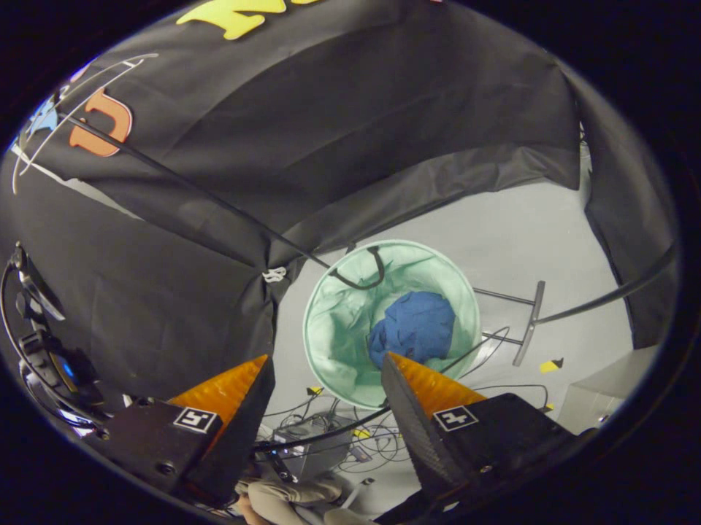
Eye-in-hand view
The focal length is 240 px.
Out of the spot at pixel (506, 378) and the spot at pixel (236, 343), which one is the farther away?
The spot at pixel (236, 343)

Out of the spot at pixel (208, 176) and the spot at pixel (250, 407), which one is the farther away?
The spot at pixel (208, 176)

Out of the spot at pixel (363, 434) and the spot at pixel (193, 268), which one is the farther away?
The spot at pixel (193, 268)

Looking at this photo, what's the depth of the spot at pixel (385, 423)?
59.1 centimetres

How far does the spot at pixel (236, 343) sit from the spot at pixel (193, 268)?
45.6 centimetres

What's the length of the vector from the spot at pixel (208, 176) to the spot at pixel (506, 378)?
113.5 centimetres

